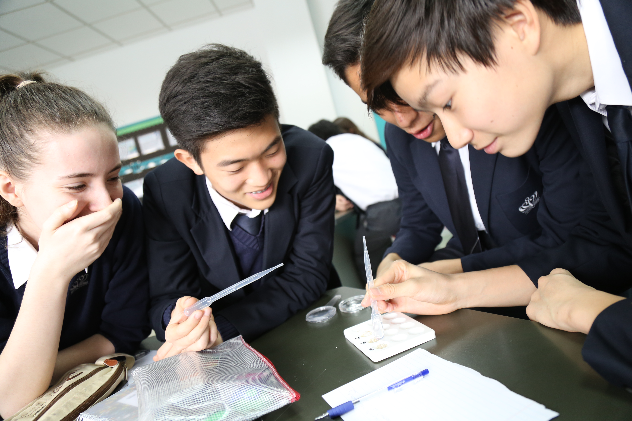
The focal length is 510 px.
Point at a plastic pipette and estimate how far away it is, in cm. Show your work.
Location: (226, 291)
Opposite edges: (184, 312), (282, 263)
Size in pixels = sqrt((282 - 184)**2 + (312 - 263)**2) = 110 px
Physical size ~ 13.0 cm
Depth = focal length * physical size / size in pixels = 510 * 13.0 / 110 = 60.3 cm
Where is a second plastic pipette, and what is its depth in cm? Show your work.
Location: (373, 303)
Opposite edges: (363, 237), (380, 338)
Size in pixels = sqrt((380 - 363)**2 + (338 - 237)**2) = 102 px
Physical size ~ 11.6 cm
Depth = focal length * physical size / size in pixels = 510 * 11.6 / 102 = 58.0 cm
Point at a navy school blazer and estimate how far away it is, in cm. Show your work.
Location: (211, 247)
Opposite edges: (150, 270), (332, 209)
Size in pixels = sqrt((332 - 150)**2 + (270 - 209)**2) = 192 px
Physical size ~ 30.7 cm
Depth = focal length * physical size / size in pixels = 510 * 30.7 / 192 = 81.5 cm
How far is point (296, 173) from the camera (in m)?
0.84
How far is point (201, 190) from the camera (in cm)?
83.3
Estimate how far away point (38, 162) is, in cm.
64.0
